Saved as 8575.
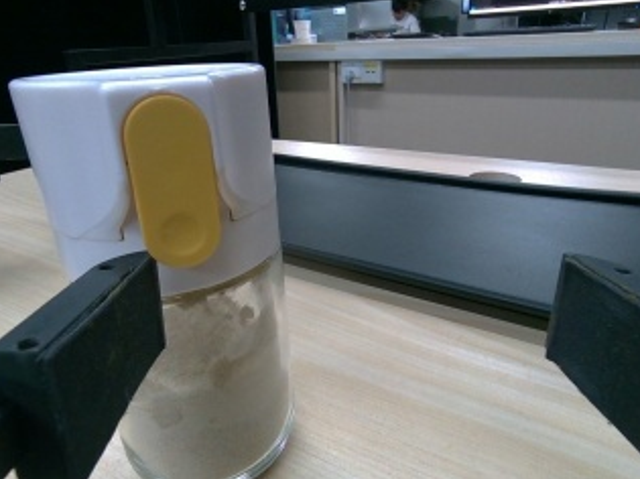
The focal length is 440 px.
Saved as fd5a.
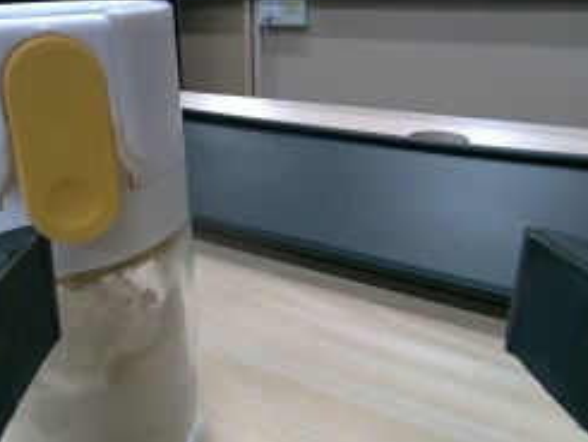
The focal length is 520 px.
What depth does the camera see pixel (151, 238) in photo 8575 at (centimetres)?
Approximately 11 cm.
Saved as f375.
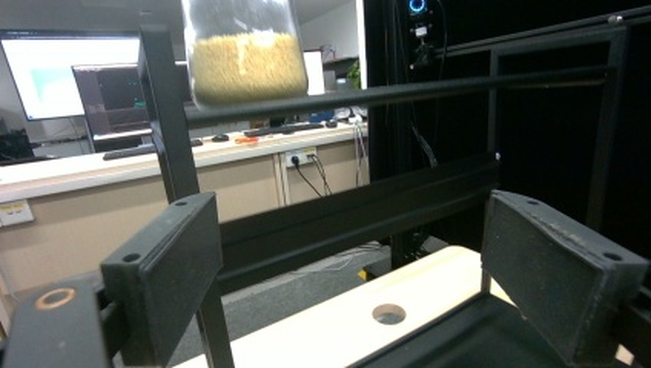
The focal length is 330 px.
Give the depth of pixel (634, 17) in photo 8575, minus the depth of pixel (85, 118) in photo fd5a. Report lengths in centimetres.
140 cm.
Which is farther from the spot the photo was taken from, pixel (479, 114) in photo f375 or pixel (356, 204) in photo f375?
Pixel (479, 114) in photo f375.
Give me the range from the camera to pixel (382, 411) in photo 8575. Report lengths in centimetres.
Approximately 18 cm.
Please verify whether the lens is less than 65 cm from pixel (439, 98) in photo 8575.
Nope.
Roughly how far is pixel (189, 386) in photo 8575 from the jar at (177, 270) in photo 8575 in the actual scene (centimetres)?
Approximately 4 cm.
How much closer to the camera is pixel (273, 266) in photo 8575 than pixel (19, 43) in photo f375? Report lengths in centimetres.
288 cm.
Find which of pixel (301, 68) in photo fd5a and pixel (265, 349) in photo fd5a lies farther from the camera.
Pixel (301, 68) in photo fd5a.
